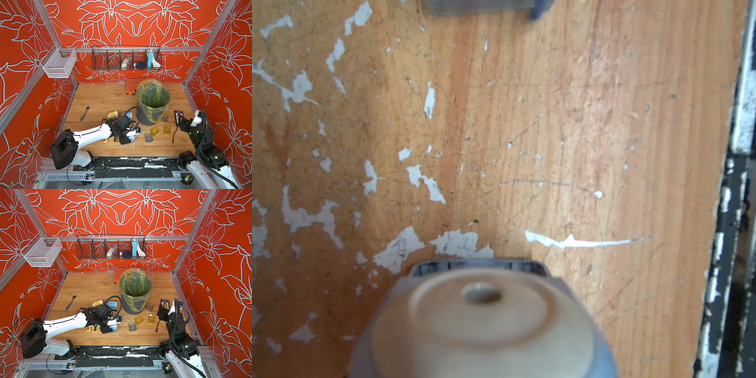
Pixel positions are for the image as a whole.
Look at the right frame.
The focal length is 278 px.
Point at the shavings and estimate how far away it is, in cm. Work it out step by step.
Pixel: (405, 248)
Edges: (383, 267), (417, 236)
Size in the image = √((417 - 383)² + (267 - 236)²) = 46 px
Physical size ≈ 2.1 cm
Distance = focal length · physical size / size in the image = 278 · 2.1 / 46 = 12.7 cm
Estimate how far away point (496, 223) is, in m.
0.127
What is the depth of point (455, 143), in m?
0.125
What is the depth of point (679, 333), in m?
0.133
